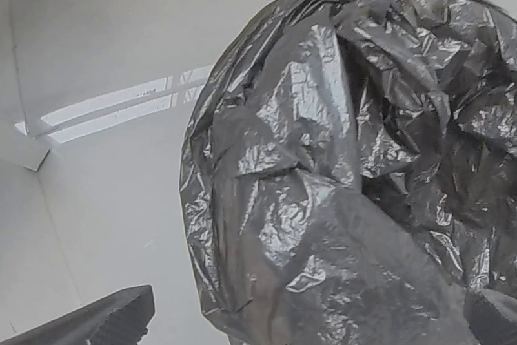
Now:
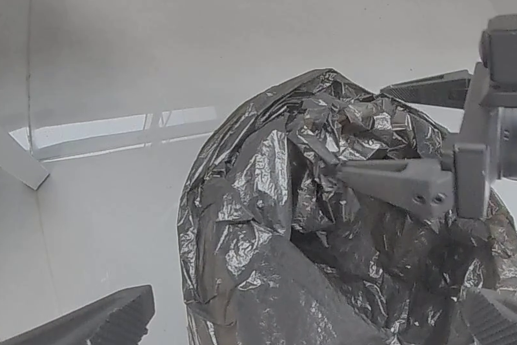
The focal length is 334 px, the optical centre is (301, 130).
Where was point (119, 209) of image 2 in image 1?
[133, 180]
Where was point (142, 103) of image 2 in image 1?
[146, 56]
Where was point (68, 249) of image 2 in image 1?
[81, 234]
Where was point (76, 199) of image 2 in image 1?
[83, 176]
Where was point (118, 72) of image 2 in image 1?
[113, 25]
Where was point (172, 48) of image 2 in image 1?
out of view
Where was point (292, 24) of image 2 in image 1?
out of view
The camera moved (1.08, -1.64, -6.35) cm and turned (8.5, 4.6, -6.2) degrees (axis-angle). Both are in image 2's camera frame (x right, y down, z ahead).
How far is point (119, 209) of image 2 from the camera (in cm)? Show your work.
Match in image 1: (133, 180)
Lens distortion: too large to triangulate
Depth by eye: about 35.1 cm
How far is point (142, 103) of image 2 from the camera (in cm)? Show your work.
Match in image 1: (146, 56)
Lens distortion: too large to triangulate
Depth by eye: about 40.7 cm
